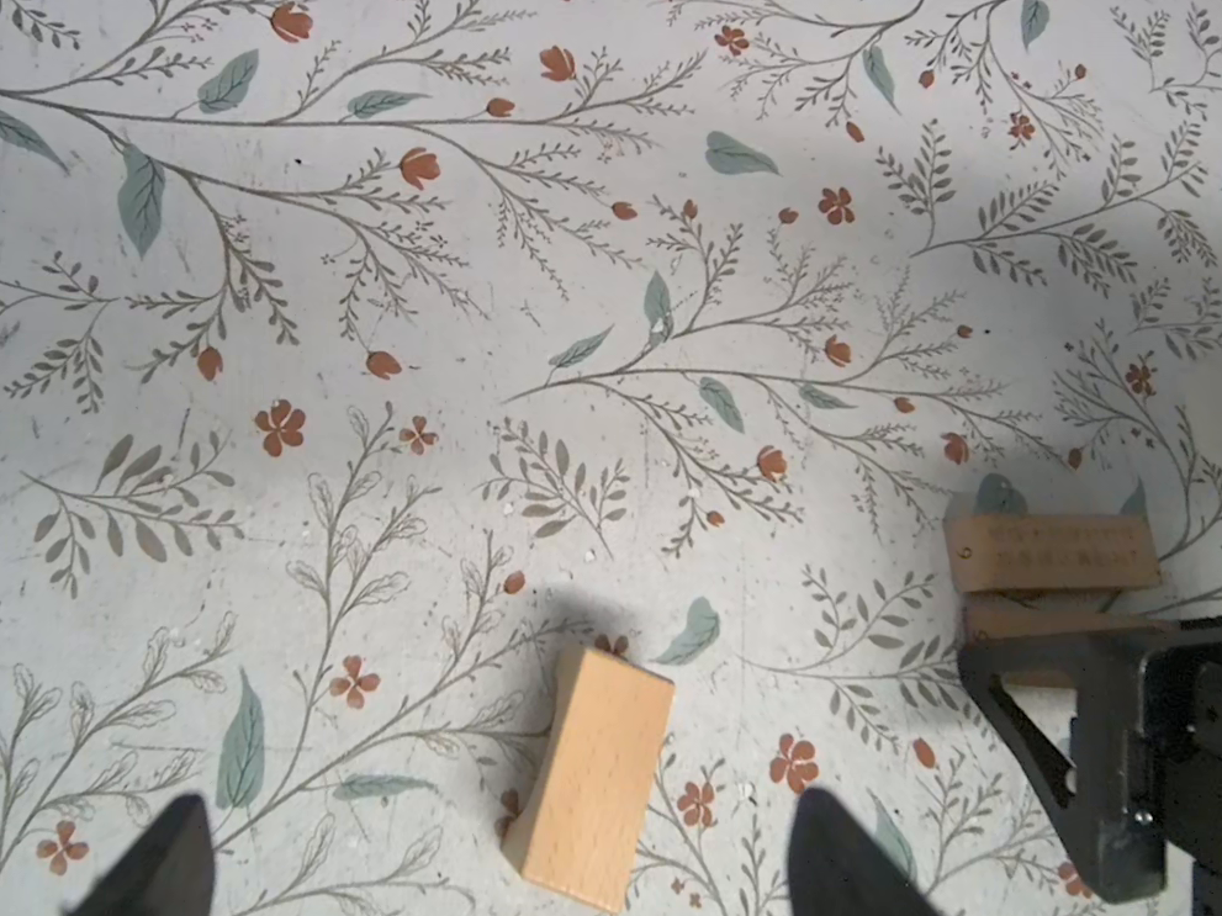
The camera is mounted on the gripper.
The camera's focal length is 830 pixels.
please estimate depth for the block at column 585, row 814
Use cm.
23.1
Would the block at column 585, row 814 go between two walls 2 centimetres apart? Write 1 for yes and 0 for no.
0
